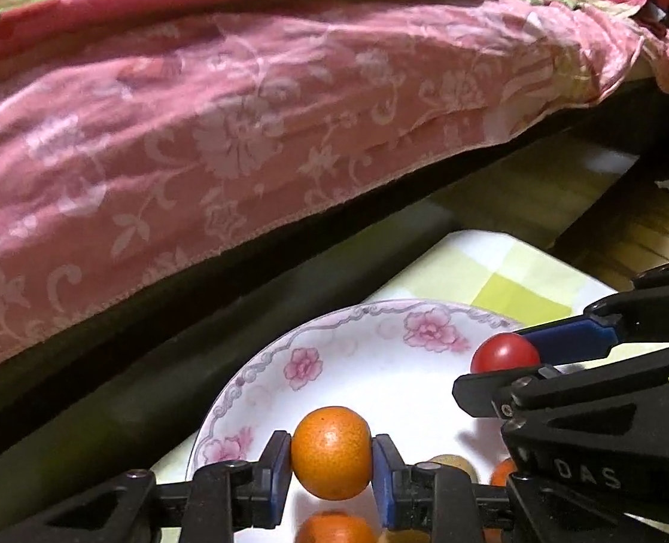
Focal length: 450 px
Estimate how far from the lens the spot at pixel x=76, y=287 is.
About 15.3 centimeters from the camera.
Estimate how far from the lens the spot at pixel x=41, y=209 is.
About 13.8 centimeters from the camera.
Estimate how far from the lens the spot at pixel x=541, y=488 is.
About 8.4 centimeters from the camera.
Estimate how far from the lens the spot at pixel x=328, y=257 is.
About 22.8 centimeters from the camera.
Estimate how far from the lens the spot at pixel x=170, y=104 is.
About 16.7 centimeters from the camera.
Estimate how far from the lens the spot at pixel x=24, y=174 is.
About 13.5 centimeters from the camera.
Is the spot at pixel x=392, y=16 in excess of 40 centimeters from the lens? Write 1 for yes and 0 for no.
0
